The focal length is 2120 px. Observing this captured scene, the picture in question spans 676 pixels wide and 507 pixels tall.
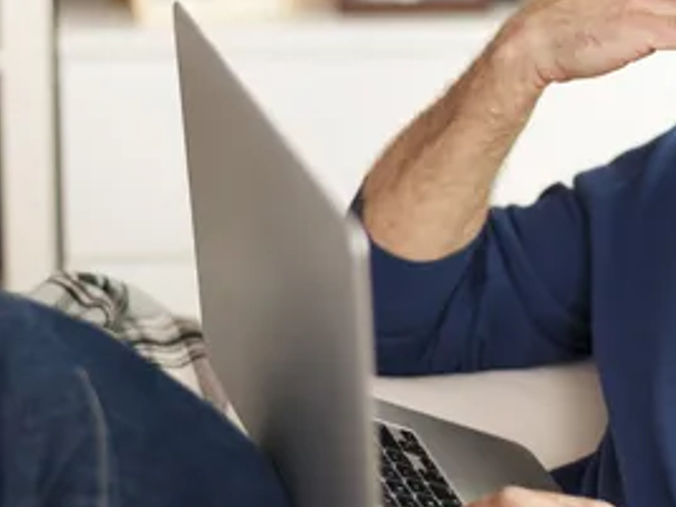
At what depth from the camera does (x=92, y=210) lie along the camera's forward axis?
3106 millimetres

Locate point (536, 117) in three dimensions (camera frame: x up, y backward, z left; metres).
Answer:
(0.20, -3.13, -0.29)

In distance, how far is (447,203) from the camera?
197cm

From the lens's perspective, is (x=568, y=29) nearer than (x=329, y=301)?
No

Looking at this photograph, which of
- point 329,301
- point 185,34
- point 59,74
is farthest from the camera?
point 59,74

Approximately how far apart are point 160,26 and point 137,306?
0.89 metres

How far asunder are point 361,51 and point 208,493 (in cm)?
162

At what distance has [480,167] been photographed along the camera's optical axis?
6.47ft

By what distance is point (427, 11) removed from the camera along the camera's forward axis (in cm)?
323

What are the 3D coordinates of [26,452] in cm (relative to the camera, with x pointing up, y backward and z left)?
(-14, -151, 22)

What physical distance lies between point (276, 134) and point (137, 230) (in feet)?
5.87

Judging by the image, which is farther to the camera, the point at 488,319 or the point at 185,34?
the point at 488,319

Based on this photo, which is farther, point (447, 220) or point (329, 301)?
point (447, 220)

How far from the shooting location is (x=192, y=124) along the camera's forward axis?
1755mm

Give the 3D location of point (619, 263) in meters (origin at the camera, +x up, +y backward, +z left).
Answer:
(-0.01, -1.94, -0.26)

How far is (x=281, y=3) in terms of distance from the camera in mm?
3202

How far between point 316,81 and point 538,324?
1.13m

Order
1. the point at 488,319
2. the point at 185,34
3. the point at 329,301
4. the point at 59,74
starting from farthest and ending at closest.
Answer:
the point at 59,74 → the point at 488,319 → the point at 185,34 → the point at 329,301

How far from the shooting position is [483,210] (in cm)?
200

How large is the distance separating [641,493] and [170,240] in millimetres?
1412

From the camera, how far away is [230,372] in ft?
5.97

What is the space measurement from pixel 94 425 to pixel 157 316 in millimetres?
767

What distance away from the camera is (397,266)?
1996 mm
